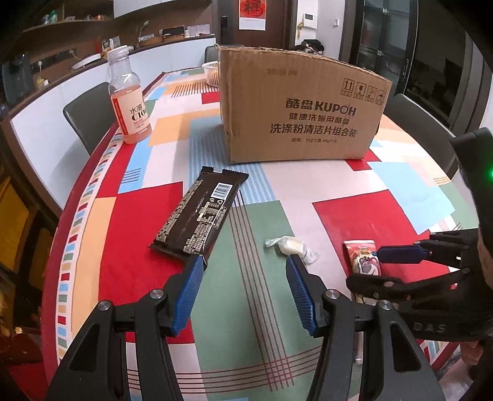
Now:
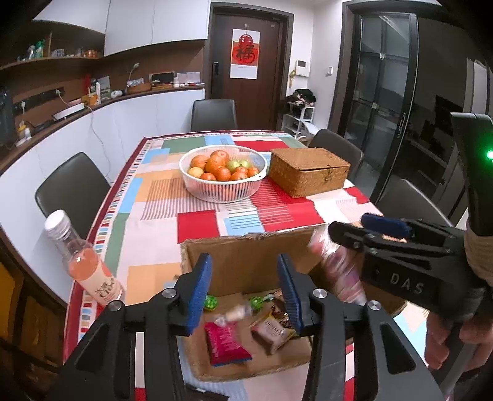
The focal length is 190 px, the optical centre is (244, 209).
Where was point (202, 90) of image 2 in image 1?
[213, 39]
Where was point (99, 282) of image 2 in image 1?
[135, 101]
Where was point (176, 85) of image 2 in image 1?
[187, 36]
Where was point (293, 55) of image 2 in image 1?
[300, 8]
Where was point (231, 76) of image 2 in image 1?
[240, 27]
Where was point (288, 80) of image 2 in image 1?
[297, 31]
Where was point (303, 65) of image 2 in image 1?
[311, 18]
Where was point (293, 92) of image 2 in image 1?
[302, 41]
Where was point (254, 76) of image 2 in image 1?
[263, 28]
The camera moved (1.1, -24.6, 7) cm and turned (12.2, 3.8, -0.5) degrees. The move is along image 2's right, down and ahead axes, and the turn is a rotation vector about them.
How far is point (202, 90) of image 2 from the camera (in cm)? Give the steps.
In image 1: (213, 39)
Lens distortion: too large to triangulate
Depth ≈ 151.0 cm
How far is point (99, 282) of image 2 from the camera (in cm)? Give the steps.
In image 1: (135, 101)
Lens distortion: too large to triangulate
Depth ≈ 20.7 cm
